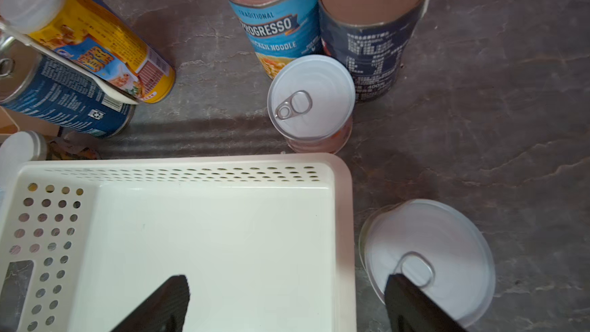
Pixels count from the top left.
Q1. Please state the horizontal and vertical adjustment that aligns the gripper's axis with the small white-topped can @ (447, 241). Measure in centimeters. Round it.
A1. right 11 centimeters, then down 2 centimeters

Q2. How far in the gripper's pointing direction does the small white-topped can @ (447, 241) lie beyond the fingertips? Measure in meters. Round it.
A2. about 0.05 meters

